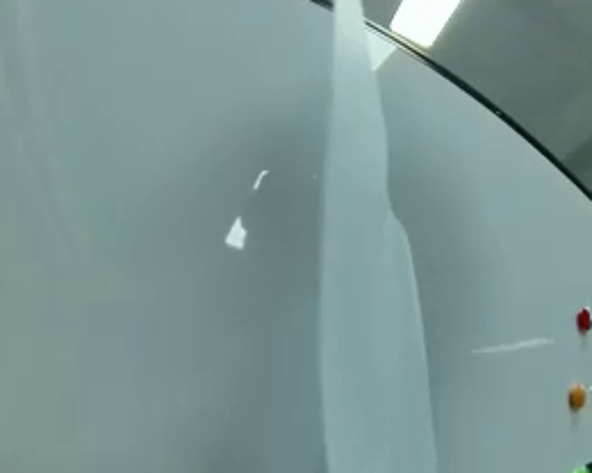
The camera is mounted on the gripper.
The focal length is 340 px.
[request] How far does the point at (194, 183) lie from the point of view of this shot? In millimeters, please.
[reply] I'd estimate 257 millimeters.
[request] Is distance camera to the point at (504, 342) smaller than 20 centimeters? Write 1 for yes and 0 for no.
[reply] 0
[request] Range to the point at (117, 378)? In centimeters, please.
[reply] Looks like 18.3 centimeters.
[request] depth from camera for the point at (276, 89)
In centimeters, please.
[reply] Depth: 32.5 centimeters.
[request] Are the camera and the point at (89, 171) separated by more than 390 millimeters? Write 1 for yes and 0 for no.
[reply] 0
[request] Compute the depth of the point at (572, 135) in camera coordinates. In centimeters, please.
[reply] It's roughly 195.3 centimeters from the lens.
